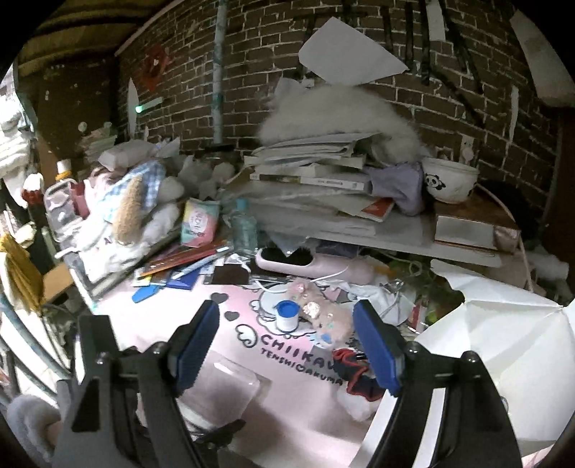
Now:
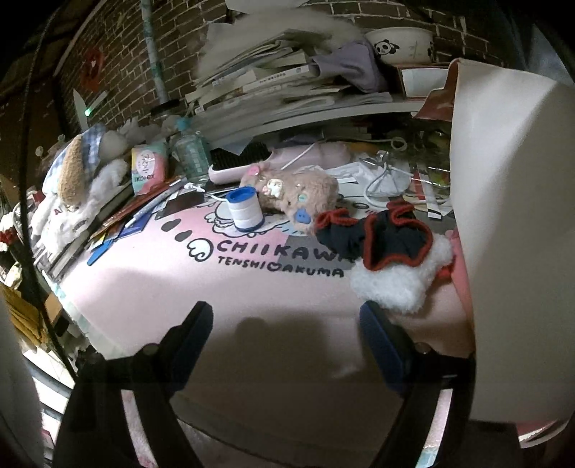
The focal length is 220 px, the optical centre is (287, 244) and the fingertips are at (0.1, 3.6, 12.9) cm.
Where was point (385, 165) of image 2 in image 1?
[397, 294]
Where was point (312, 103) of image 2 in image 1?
[358, 228]
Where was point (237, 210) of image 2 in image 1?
[282, 320]
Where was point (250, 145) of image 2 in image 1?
[298, 249]
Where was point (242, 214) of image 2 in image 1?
[285, 323]
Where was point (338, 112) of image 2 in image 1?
[376, 242]
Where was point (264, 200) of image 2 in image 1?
[302, 314]
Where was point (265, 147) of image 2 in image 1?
[309, 252]
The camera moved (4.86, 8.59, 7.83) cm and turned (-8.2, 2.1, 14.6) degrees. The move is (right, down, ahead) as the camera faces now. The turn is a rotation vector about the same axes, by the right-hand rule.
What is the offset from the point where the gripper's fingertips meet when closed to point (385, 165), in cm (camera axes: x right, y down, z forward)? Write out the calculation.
Match in image 1: (397, 294)
Lens distortion: too large to triangulate
Depth ≈ 24.0 cm
Right of the camera ≈ 12.0 cm
Down from the camera ≈ -9.7 cm
Offset = (right, down, depth) − fingertips = (12.0, -9.7, 24.0) − (0.1, 3.6, 12.9) = (11.9, -13.3, 11.1) cm
Between the fingers? no
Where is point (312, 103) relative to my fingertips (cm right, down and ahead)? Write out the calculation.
Match in image 1: (358, 228)
Lens distortion: too large to triangulate
Depth ≈ 24.8 cm
Right of the camera ≈ 3.4 cm
Down from the camera ≈ -18.7 cm
Offset = (right, down, depth) − fingertips = (3.4, -18.7, 24.8) − (0.1, 3.6, 12.9) = (3.3, -22.3, 11.9) cm
Between the fingers? no
